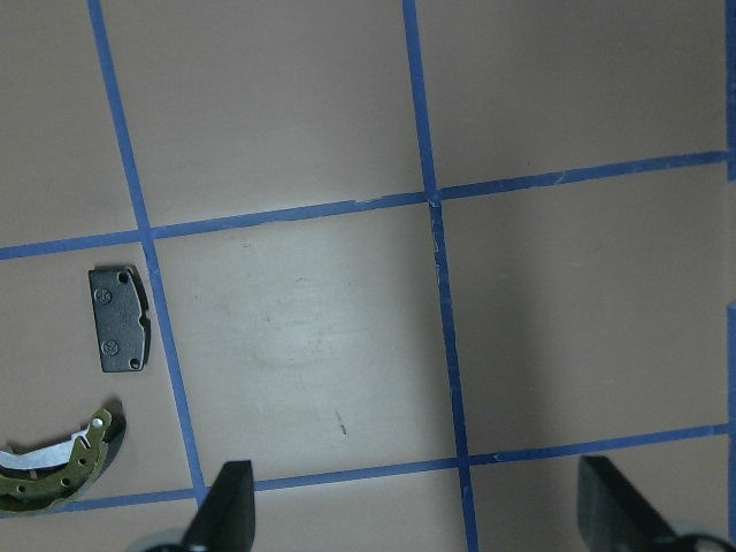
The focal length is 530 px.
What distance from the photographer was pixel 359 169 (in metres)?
0.432

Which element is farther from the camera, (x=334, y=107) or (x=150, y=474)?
(x=150, y=474)

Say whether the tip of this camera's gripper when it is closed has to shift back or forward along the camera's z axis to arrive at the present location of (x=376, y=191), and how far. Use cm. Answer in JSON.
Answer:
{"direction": "forward", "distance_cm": 27.5}

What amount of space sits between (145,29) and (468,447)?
1.439 feet

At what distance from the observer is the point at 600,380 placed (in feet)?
1.523

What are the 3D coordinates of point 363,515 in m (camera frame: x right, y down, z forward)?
(-0.007, 0.219, 0.492)

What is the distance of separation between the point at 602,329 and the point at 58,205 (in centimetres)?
46.8

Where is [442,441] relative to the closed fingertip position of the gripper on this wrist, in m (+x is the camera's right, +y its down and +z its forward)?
(0.051, 0.088, 0.316)

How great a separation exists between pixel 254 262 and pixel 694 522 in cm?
46.4

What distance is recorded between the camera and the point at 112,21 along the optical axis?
412 mm

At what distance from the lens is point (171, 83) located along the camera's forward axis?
421 millimetres

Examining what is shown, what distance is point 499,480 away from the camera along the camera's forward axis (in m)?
0.484

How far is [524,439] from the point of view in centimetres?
47.6

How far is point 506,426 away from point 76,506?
0.402m

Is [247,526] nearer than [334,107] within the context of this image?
Yes

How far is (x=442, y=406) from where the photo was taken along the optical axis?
1.543ft

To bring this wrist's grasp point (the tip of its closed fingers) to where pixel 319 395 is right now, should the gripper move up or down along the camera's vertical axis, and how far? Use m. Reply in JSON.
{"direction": "down", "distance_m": 0.046}

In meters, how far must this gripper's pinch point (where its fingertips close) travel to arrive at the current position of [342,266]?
0.297

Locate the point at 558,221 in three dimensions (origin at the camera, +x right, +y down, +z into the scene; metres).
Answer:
(0.154, -0.047, 0.438)

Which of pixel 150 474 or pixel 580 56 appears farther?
pixel 150 474

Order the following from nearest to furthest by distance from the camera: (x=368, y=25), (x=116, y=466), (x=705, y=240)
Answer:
(x=368, y=25), (x=705, y=240), (x=116, y=466)

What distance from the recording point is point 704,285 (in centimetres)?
44.7

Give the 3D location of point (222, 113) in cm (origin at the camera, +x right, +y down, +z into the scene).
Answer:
(-11.8, -13.1, 42.5)

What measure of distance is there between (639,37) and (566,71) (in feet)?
0.199

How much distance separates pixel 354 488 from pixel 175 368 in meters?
0.194

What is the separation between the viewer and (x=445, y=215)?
1.438ft

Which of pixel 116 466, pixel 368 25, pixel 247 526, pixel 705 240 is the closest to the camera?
pixel 247 526
